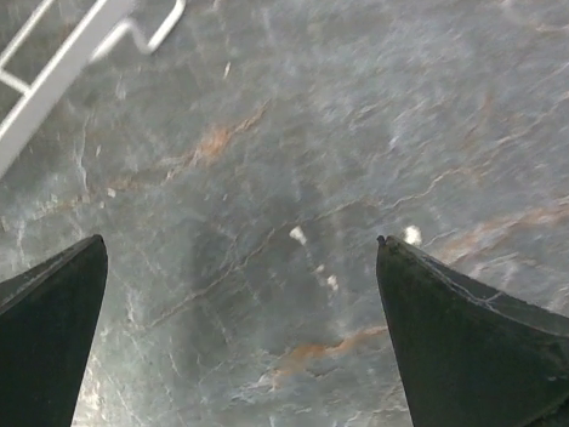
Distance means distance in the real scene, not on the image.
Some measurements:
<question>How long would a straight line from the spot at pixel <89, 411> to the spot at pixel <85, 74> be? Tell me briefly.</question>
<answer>Looks like 15 cm.</answer>
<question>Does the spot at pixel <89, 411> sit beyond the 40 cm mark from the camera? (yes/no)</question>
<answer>No</answer>
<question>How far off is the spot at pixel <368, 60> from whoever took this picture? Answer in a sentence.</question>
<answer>The depth is 22 cm.</answer>
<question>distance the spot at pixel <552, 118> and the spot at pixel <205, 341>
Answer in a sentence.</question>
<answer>That's roughly 18 cm.</answer>
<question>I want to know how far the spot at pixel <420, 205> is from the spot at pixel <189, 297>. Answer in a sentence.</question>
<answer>It's about 11 cm.</answer>
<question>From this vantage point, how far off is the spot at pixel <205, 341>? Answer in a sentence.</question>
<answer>I'd say 20 cm.</answer>
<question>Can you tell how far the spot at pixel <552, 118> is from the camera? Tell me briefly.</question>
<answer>22 cm.</answer>
